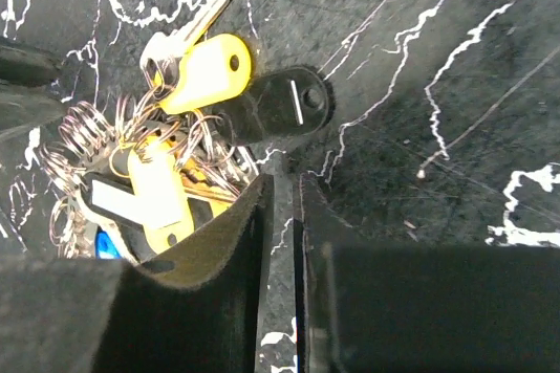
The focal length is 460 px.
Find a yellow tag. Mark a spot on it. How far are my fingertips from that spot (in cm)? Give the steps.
Where the fingertips would meet: at (280, 183), depth: about 14.9 cm
Yellow tag: at (216, 62), depth: about 15.7 cm
Ahead = object depth - fingertip depth = 15.7 - 14.9 = 0.8 cm
Right of the fingertips: about -2.3 cm
Down from the fingertips: about -4.1 cm
Total distance = sqrt(ahead^2 + right^2 + down^2) = sqrt(0.8^2 + (-2.3)^2 + (-4.1)^2) = 4.8 cm
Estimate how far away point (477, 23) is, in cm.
11.3
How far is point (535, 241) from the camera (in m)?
0.12
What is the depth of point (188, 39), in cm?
16.4
